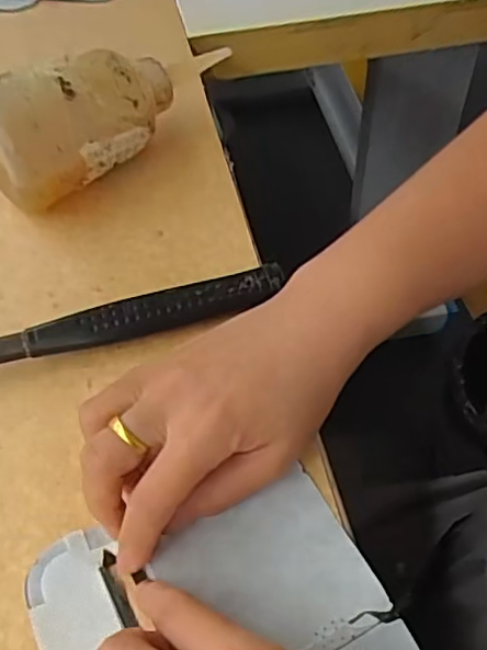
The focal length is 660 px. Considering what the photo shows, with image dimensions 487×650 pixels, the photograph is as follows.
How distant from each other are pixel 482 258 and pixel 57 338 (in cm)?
20.9

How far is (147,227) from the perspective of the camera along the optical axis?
0.392 meters

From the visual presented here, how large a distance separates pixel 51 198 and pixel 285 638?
26.8 cm

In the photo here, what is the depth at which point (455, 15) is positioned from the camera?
528 mm

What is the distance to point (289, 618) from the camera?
25.3cm

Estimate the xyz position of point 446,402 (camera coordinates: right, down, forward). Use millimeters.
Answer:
(263, 104, 833)

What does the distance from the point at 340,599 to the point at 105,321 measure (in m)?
0.172

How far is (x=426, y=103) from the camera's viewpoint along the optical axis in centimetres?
80.3

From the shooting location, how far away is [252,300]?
340mm

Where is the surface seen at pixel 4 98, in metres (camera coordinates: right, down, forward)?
(-0.121, -0.112, 0.362)

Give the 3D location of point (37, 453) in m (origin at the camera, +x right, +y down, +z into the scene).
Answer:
(-0.096, 0.062, 0.308)

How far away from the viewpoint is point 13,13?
0.529 meters

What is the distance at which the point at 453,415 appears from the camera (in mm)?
831

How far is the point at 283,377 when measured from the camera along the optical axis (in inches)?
10.47

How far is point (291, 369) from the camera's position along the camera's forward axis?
26.8 cm
